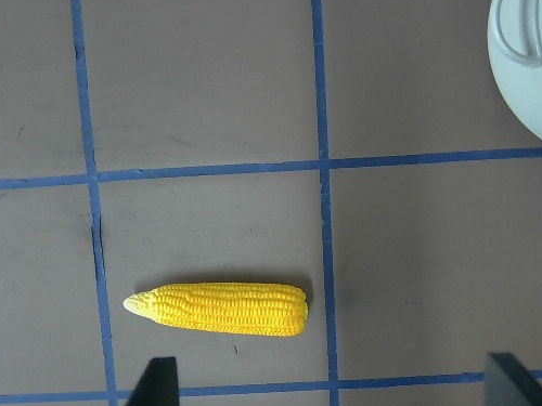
Input: What depth does the camera see the spot at pixel (104, 129) at? Tell me briefly.
Output: 517 millimeters from the camera.
Input: Tell me how far into the scene the spot at pixel (460, 377) sits, measured from the camera. Tell me briefly.
Output: Maybe 535 millimeters.
Input: Less than 210 millimeters between the lens and the spot at pixel (364, 75)? True or false?
Output: False
Input: I need to know if the spot at pixel (255, 61) is closer than 300 millimeters to the camera. True or false?
Output: False
Input: how about the spot at pixel (474, 355), is it farther than 1300 millimeters from the camera
True or false?
Output: False
Input: distance the spot at pixel (474, 355) and the spot at pixel (460, 377)
Tell me briefly.
Output: Just about 28 millimeters.
Input: I'd like the distance from the camera to the spot at pixel (375, 194). Tell me briefly.
Output: Approximately 513 millimeters.
